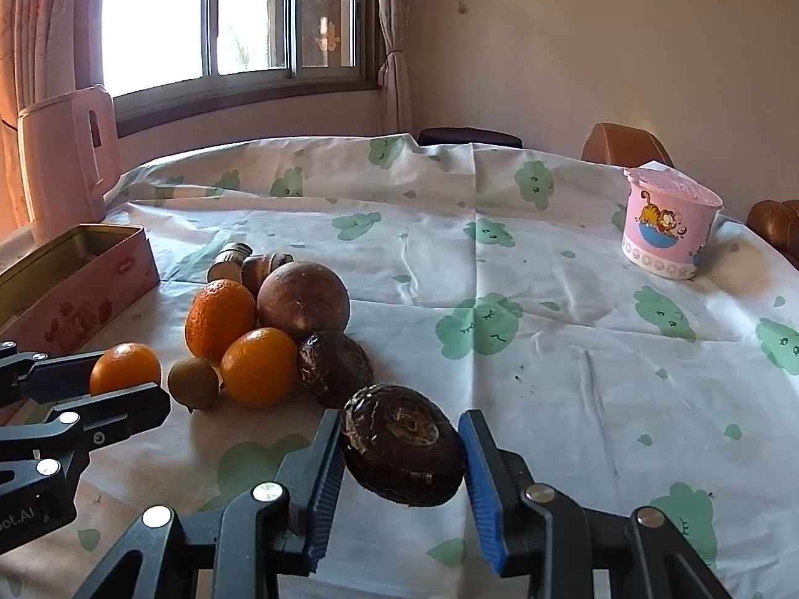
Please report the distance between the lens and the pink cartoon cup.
I'd say 10.0 in.
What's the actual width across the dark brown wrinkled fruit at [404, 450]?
Just about 1.3 in.
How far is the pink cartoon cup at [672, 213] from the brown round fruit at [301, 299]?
I'd say 11.9 in.
